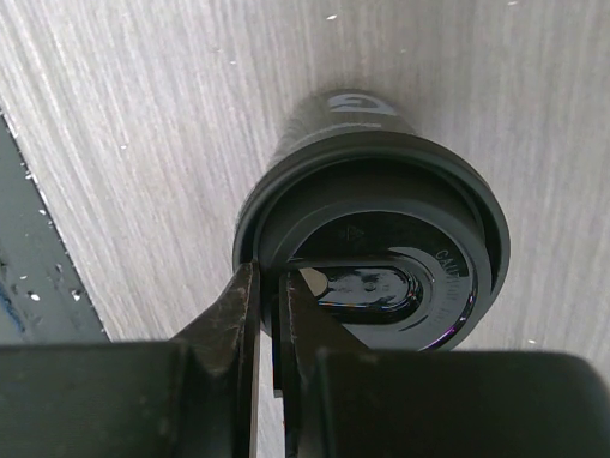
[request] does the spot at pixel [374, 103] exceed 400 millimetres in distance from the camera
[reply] nope
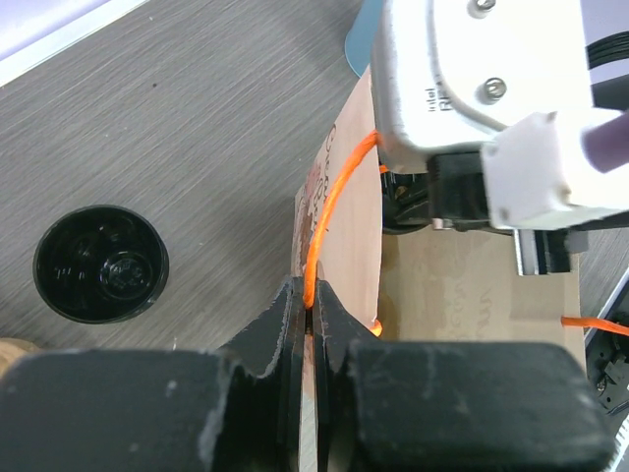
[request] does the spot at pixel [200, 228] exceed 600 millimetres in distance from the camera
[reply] nope
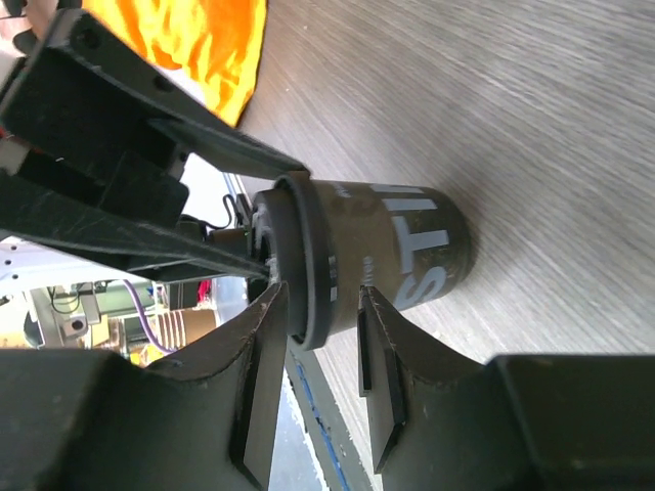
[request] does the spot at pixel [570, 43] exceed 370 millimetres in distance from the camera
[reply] nope
